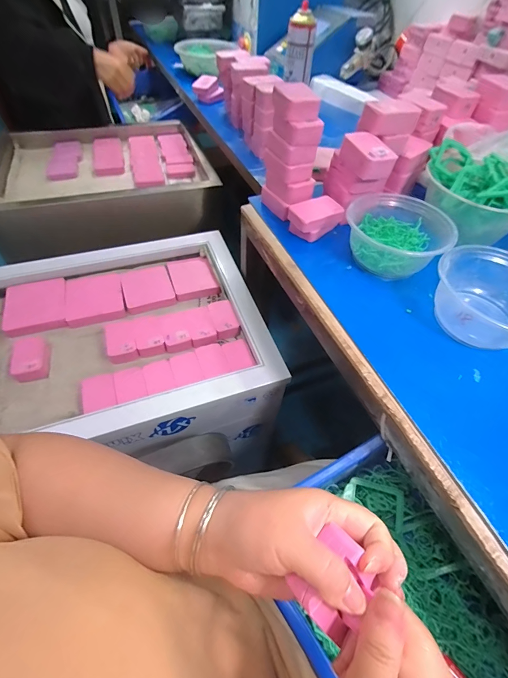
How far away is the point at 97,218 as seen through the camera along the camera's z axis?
2.492ft

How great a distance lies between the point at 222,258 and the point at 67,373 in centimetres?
36.8

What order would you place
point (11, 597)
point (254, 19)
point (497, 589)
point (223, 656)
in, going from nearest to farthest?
point (11, 597) < point (223, 656) < point (497, 589) < point (254, 19)

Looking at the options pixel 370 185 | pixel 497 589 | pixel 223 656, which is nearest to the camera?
pixel 223 656

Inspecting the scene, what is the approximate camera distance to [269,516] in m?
0.201

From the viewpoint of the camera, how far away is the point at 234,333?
60.2 cm

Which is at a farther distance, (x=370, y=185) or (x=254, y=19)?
(x=254, y=19)

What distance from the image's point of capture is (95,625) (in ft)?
0.518

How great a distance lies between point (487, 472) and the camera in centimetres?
28.3

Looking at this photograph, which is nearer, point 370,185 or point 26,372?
point 370,185

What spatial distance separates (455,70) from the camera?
0.749 meters

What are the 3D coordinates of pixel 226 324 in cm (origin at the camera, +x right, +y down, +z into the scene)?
(-5.0, -2.8, 59.4)

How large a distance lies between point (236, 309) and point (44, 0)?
881mm

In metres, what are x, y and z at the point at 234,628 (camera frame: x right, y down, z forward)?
(-0.015, 0.217, 0.243)

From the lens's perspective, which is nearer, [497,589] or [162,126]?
[497,589]

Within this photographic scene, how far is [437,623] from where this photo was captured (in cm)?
31.5

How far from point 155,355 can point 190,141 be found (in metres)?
0.673

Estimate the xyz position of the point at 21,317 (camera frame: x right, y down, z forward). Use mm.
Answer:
(-413, -38, 576)

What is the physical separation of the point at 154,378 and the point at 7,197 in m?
0.564

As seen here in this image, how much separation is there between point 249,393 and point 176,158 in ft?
2.325

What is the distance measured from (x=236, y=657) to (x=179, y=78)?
1223 millimetres

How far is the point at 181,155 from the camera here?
0.884m

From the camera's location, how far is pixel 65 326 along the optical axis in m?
0.589
